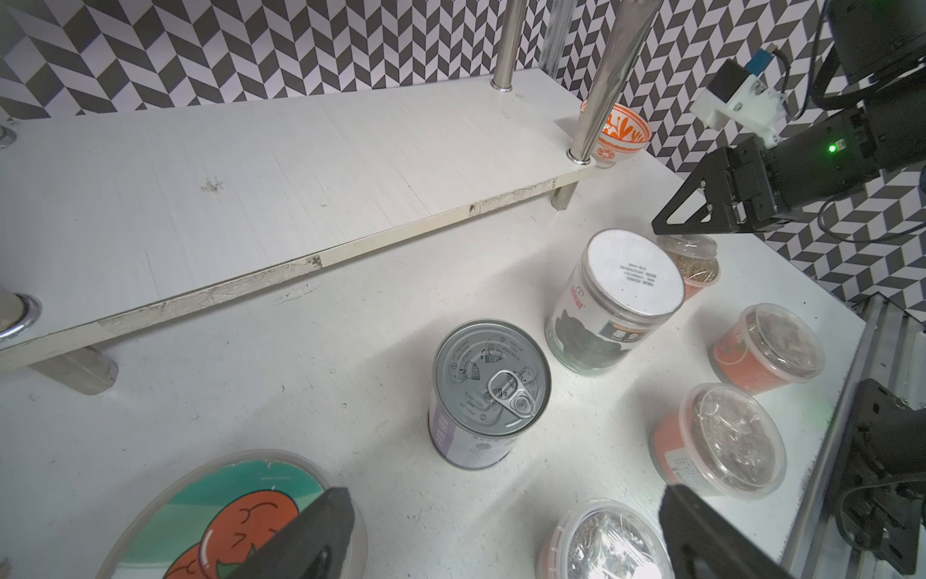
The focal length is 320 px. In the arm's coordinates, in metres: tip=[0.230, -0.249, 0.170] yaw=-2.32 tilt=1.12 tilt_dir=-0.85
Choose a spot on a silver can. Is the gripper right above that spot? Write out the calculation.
Silver can: pixel (488, 396)
Spot straight below the gripper: (440, 533)
Gap right in the image ≈ 0.016 m
Gap up in the image ≈ 0.059 m
Image right, in the arm's axes = (cos(yaw), sin(yaw)) = (cos(-2.32), sin(-2.32)) = (-0.681, -0.732)
Image up, in the arm's axes = (-sin(yaw), cos(yaw)) = (0.732, -0.681)
Move = gap right · image right + gap up · image up = 0.016 · (-0.681, -0.732) + 0.059 · (0.732, -0.681) = (0.032, -0.052) m
New position = tip + move = (0.230, -0.249) + (0.032, -0.052) = (0.262, -0.301) m
Distance to move = √(0.032² + (-0.052)²) = 0.061 m
Lined up (within 0.02 m)? 0.061 ≥ 0.02, so no
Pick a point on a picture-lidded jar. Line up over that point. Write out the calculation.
Picture-lidded jar: pixel (235, 516)
Spot straight below the gripper: (440, 533)
Gap right in the image ≈ -0.093 m
Gap up in the image ≈ -0.002 m
Image right, in the arm's axes = (cos(yaw), sin(yaw)) = (cos(-2.32), sin(-2.32)) = (-0.681, -0.732)
Image up, in the arm's axes = (-sin(yaw), cos(yaw)) = (0.732, -0.681)
Move = gap right · image right + gap up · image up = -0.093 · (-0.681, -0.732) + (-0.002) · (0.732, -0.681) = (0.062, 0.069) m
New position = tip + move = (0.230, -0.249) + (0.062, 0.069) = (0.292, -0.180) m
Distance to move = √(0.062² + 0.069²) = 0.093 m
Lined up before moving (within 0.02 m)? 0.093 ≥ 0.02, so no
